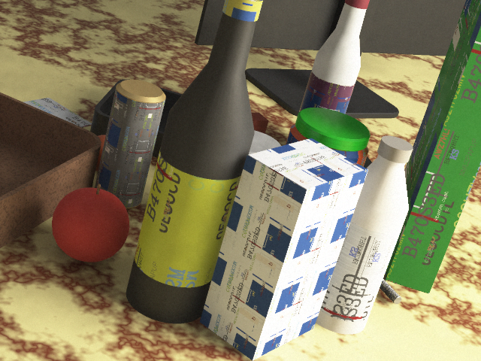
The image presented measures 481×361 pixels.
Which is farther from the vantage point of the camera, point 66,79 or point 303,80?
point 303,80

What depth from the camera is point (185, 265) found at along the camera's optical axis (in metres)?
0.845

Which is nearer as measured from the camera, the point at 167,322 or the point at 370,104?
the point at 167,322

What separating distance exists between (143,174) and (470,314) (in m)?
0.382

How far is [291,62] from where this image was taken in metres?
1.661

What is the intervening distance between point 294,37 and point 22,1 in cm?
47.2

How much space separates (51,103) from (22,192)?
353mm

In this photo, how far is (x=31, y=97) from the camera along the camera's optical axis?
49.02 inches

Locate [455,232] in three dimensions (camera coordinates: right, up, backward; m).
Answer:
(0.271, -0.066, -1.204)

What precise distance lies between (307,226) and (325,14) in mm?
712

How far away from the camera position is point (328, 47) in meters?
1.235

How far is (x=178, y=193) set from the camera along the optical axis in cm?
81.7

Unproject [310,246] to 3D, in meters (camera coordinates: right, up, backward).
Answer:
(0.061, -0.057, -0.833)

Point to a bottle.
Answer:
(196, 178)

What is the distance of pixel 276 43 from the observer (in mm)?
1432

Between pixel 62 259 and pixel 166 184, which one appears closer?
pixel 166 184

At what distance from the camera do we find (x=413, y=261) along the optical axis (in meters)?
1.031

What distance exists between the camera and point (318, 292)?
2.923 feet
